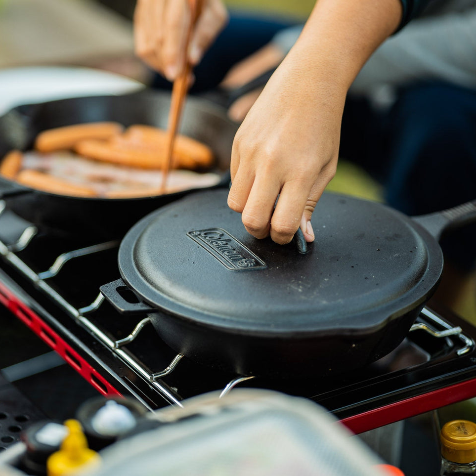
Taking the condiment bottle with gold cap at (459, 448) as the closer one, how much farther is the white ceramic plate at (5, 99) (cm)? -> 53.3 cm
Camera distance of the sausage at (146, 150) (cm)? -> 102.3 cm
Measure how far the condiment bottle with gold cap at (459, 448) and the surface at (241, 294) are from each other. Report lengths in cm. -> 19.1 cm
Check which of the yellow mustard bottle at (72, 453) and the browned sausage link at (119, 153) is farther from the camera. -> the browned sausage link
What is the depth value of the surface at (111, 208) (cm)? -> 84.5 cm
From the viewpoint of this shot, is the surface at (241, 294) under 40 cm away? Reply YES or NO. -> NO
